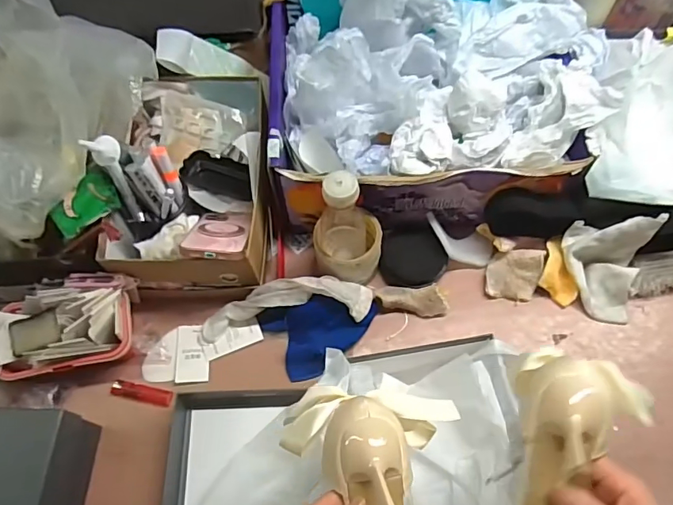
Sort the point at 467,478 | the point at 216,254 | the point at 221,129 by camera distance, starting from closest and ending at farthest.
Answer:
the point at 467,478 < the point at 216,254 < the point at 221,129

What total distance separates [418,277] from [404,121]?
206 mm

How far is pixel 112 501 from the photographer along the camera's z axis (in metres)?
0.575

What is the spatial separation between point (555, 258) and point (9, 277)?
72.5cm

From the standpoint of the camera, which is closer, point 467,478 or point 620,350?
point 467,478

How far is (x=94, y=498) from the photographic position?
57.5 cm

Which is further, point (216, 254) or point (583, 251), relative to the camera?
point (583, 251)

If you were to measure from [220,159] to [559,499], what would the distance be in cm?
58.9

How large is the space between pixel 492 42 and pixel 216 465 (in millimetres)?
641

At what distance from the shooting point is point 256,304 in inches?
24.97

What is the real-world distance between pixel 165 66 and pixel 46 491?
1.766 feet

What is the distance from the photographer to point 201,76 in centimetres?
72.8

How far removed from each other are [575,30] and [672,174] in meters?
0.224

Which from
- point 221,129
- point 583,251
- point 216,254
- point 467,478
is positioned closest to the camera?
point 467,478

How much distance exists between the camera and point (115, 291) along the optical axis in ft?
1.973

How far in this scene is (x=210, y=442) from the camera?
23.82 inches

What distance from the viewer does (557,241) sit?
0.667 meters

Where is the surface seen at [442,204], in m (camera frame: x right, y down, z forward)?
(0.143, -0.060, 0.658)

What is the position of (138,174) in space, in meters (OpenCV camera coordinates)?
(-0.237, -0.089, 0.615)

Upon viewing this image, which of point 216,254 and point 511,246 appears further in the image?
point 511,246

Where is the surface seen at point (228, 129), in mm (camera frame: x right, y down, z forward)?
(-155, -173, 747)

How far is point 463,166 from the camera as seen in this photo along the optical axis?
59.9cm

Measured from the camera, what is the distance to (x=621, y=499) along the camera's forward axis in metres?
0.307
